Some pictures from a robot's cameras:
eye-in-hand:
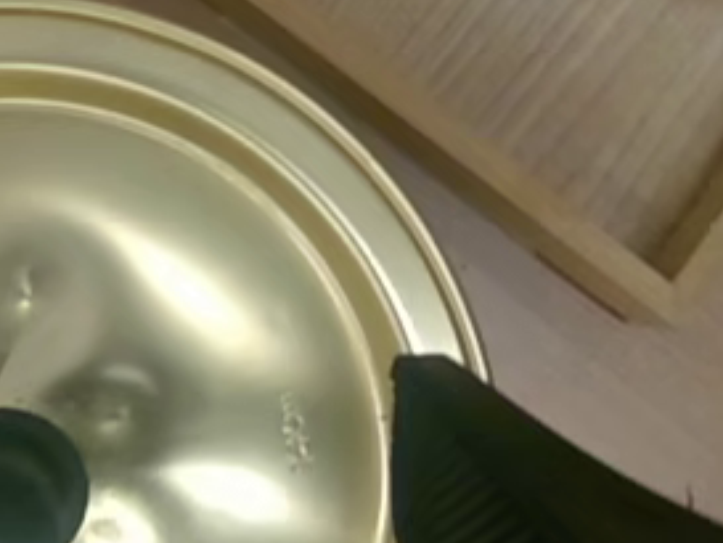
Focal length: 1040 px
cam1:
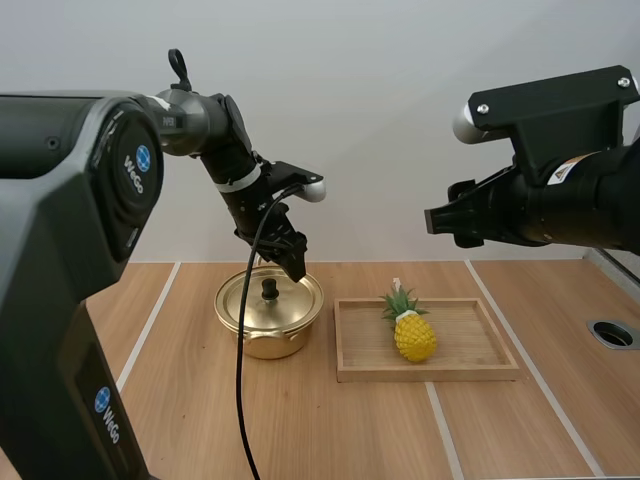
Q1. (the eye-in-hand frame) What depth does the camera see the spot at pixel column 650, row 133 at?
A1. 26.3 centimeters from the camera.

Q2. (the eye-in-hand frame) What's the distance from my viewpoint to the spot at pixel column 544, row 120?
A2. Somewhere near 25.7 centimeters.

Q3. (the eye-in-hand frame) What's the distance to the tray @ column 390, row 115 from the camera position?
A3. 23.7 centimeters or so.

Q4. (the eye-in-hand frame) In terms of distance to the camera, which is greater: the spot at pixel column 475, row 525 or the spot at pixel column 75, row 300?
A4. That would be the spot at pixel column 75, row 300.

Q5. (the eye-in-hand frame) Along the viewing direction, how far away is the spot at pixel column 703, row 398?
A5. It's roughly 27.8 centimeters from the lens.

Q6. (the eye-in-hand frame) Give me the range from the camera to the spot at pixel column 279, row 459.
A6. 18.1 centimeters, roughly.

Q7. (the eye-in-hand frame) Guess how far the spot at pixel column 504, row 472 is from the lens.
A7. Roughly 9.0 centimeters from the viewpoint.

